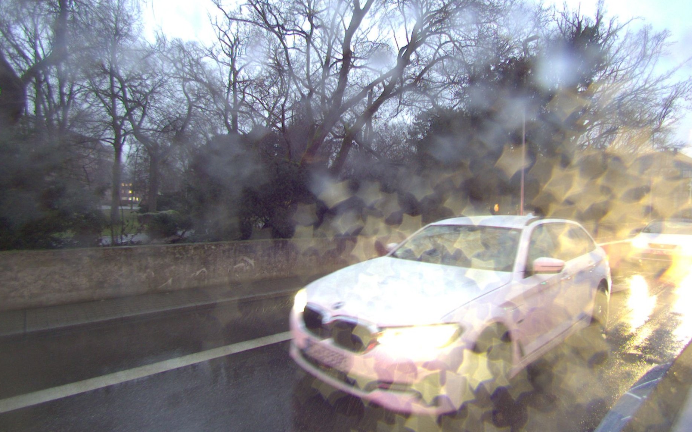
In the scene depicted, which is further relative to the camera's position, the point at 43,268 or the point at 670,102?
the point at 670,102

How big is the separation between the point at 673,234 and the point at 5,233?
16441 mm

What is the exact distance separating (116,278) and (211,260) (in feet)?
4.95

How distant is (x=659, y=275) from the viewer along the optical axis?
11.5 m

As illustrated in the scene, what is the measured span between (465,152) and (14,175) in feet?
43.0

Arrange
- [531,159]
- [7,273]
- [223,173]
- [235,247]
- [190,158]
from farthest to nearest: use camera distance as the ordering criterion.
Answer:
[190,158] → [531,159] → [223,173] → [235,247] → [7,273]

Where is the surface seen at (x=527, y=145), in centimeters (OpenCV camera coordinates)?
(912, -343, 1872)

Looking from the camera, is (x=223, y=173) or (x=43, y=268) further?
(x=223, y=173)

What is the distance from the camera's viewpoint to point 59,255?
17.2 feet

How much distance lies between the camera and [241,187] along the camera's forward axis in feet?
30.1

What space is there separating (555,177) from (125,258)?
1911 centimetres

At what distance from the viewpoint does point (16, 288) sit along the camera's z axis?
493cm

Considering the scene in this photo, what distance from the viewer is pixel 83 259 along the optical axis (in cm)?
546

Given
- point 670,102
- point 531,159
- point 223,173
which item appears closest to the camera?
point 223,173

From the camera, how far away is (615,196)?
1039 inches

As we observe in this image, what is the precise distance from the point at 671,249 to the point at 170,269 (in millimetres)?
13758

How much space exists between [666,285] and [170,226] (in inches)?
604

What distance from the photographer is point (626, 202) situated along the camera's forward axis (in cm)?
2977

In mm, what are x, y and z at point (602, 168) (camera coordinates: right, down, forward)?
(17927, -3230, 26233)

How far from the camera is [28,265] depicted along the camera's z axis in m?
5.03

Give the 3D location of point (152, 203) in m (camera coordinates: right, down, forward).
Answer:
(-18.48, -1.12, 35.06)

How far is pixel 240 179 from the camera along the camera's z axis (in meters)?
8.84

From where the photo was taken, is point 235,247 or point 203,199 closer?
point 235,247
